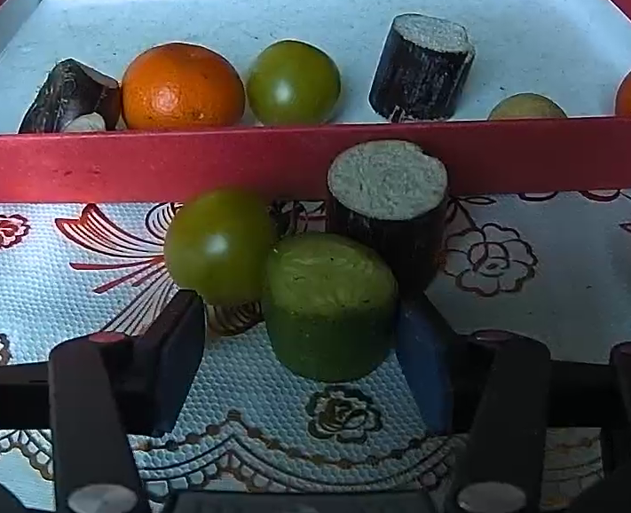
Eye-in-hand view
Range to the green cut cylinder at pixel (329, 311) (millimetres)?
149 mm.
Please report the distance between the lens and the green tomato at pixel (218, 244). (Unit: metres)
0.165 m.
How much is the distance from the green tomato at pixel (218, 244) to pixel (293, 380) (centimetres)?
3.9 cm.
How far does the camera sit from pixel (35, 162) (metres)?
0.191 m.
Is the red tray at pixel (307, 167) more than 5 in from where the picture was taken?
Yep.
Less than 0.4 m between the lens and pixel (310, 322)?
Yep.
